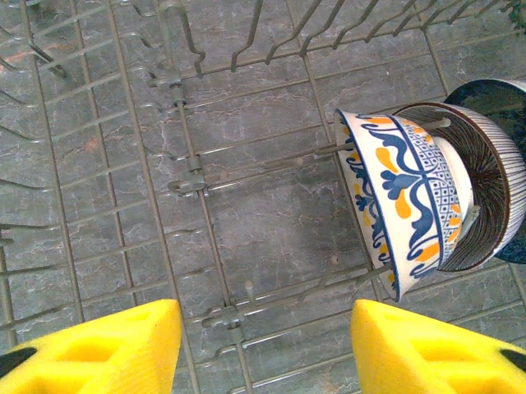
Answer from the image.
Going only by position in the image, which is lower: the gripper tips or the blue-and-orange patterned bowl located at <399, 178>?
In the image, the gripper tips appear lower than the blue-and-orange patterned bowl located at <399, 178>.

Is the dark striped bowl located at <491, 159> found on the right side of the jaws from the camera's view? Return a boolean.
true

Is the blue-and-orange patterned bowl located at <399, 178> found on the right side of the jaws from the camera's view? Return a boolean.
true

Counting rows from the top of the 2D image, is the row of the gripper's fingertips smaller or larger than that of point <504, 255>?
The row number is larger for the gripper's fingertips.

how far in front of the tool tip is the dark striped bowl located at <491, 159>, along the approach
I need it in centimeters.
8.9cm or so.

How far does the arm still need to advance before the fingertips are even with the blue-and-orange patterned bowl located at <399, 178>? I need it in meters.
Around 0.071m forward.

